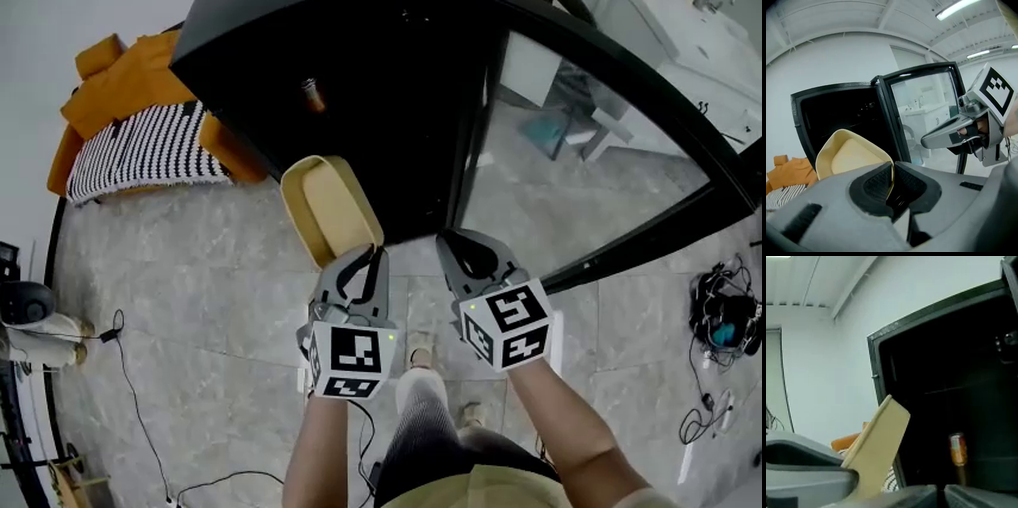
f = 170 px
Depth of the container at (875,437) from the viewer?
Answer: approx. 0.18 metres
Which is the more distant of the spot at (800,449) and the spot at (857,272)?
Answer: the spot at (857,272)
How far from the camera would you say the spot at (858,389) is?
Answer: approx. 2.73 metres
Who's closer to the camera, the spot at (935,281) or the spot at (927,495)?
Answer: the spot at (927,495)
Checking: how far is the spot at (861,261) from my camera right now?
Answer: approx. 2.26 metres
